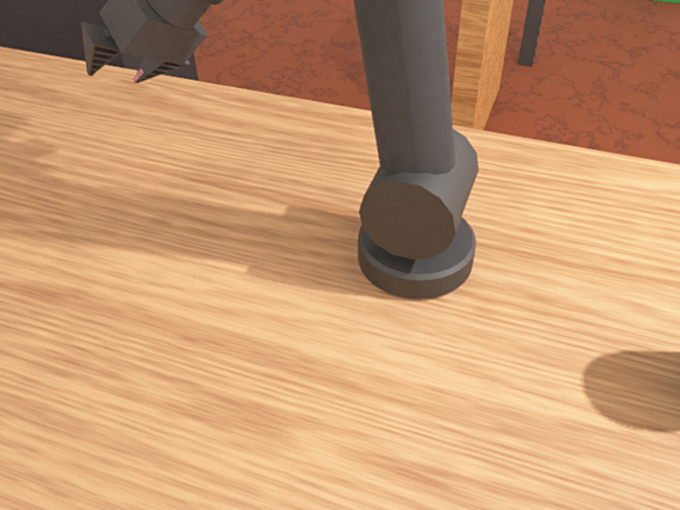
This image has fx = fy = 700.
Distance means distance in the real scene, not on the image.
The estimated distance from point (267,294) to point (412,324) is 14.9 cm.
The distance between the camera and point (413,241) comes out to 65.7 cm.
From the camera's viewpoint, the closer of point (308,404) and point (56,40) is point (308,404).
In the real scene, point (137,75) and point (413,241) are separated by 34.5 cm, point to point.
